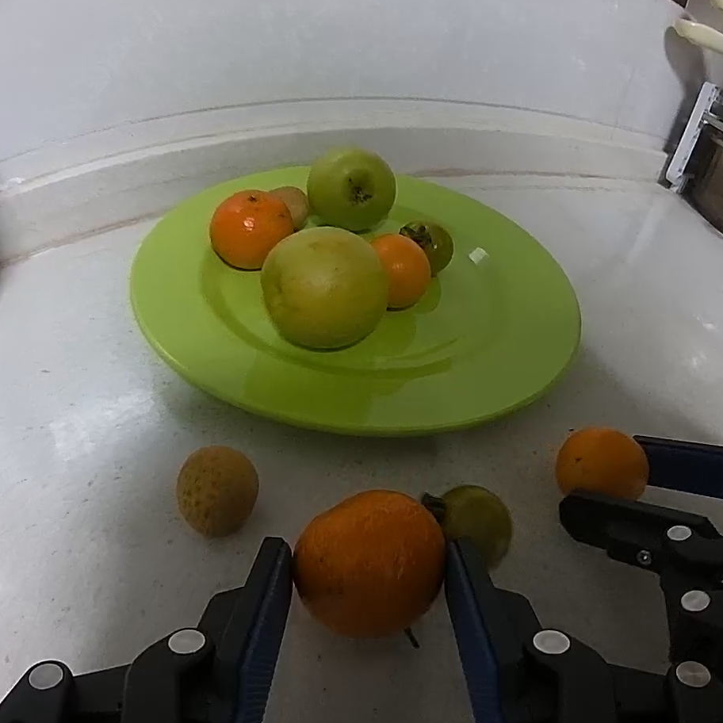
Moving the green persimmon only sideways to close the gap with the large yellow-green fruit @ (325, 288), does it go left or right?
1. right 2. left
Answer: 2
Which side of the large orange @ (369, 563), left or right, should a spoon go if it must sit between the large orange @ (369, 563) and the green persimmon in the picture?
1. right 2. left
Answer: 1
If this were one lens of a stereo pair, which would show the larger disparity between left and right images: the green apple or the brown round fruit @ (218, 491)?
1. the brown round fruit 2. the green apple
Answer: 1
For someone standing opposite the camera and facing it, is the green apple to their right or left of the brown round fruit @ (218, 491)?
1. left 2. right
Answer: 1
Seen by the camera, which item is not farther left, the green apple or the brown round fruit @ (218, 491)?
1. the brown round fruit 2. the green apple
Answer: 2
